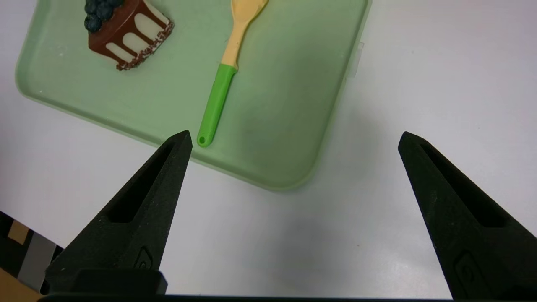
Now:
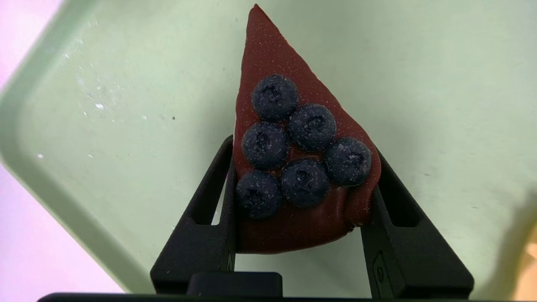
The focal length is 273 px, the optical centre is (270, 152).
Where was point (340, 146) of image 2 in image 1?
out of view
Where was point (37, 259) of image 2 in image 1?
[50, 141]
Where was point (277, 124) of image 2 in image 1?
out of view
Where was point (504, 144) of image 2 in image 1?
out of view
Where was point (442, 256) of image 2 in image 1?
on the gripper
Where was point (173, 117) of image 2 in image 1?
hidden
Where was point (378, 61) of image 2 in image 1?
out of view
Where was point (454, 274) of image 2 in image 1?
on the gripper
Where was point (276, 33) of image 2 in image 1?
out of view
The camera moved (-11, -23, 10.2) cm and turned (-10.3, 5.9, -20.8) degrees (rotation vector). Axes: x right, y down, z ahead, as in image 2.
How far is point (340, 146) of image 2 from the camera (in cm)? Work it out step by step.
In image 1: out of view, so can't triangulate
Depth ≈ 8.9 cm
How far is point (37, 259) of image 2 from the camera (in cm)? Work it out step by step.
In image 1: (50, 141)
Lens distortion: small
Corrected for the turn = (50, 141) rotated by (10.3, -5.9, 20.8) degrees = (17, -8)
Disparity in y = -8 - 259 = -267 px
Pixels from centre = -8 - 152 = -160 px
Depth = (focal length * move down - pixels from centre * move ahead) / disparity = (273 * (-23) - (-160) * 10.2) / (-267) = (-6279 - (-1632)) / (-267) = -4647 / (-267) = 17.4 cm
